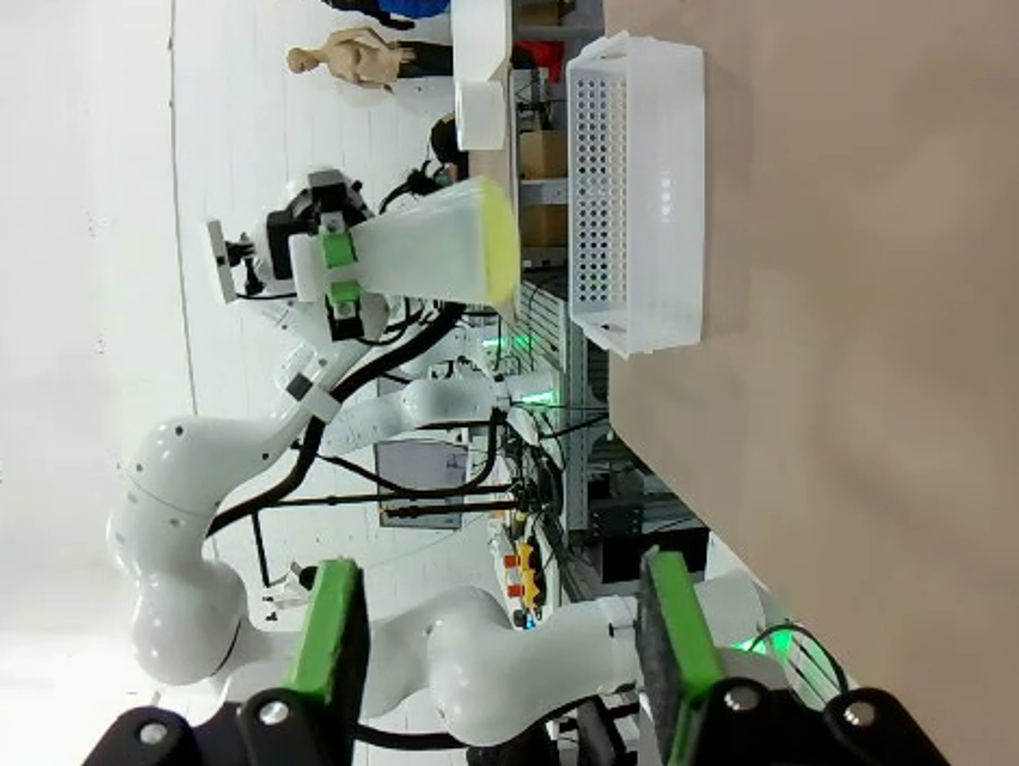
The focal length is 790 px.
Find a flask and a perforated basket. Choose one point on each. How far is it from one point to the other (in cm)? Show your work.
Flask: pixel (439, 250), depth ≈ 60.0 cm
Perforated basket: pixel (638, 185), depth ≈ 64.1 cm
Offset across the image ≈ 17.8 cm
Depth offset = 64.1 - 60.0 = 4.1 cm
Straight-line distance = √(offset across the image² + depth offset²) = √(17.8² + 4.1²) = 18.3 cm
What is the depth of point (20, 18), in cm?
352.5
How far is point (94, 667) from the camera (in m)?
3.516
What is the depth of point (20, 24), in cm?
353.6
